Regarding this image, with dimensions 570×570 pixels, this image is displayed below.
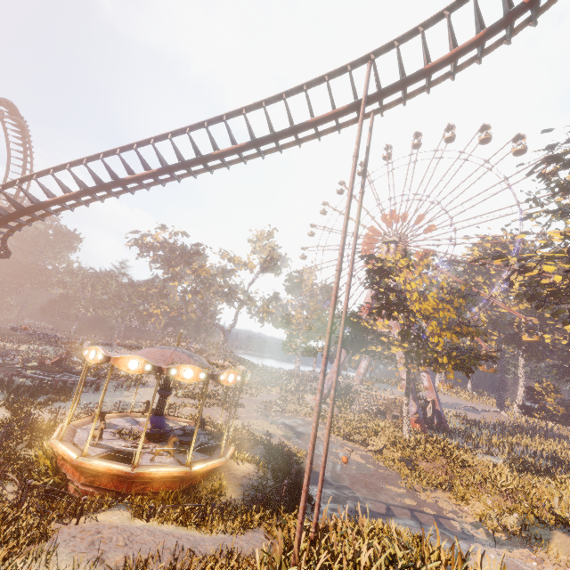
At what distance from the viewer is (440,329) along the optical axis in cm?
2595

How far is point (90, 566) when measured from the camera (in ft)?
20.1

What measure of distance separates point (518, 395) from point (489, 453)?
134 ft

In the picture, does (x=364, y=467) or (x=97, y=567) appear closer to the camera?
(x=97, y=567)

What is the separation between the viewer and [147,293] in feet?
262

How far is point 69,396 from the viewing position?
72.2ft

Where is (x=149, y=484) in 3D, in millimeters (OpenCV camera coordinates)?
(-5034, 7410, 10562)

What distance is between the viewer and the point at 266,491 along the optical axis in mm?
11359

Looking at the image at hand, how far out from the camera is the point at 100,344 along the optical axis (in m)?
14.5

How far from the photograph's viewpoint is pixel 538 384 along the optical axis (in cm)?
4288

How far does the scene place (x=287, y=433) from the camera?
82.4 ft

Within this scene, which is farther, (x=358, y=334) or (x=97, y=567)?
(x=358, y=334)

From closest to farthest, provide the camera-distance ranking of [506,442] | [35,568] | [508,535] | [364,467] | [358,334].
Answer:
[35,568] < [508,535] < [364,467] < [358,334] < [506,442]

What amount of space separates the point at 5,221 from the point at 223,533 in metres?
17.5

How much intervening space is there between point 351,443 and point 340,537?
18.9m

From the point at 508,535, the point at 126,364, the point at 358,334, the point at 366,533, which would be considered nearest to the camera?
the point at 366,533

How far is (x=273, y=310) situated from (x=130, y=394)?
38.0 metres

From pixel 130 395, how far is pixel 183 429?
48.2 ft

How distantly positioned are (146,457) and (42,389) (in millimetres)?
16809

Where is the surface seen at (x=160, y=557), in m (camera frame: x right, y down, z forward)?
(-3.00, 6.57, 6.88)

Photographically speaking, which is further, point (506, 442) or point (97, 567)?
point (506, 442)

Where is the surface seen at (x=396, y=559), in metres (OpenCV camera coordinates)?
(3.01, 7.41, 7.68)

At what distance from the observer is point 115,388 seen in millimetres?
26438
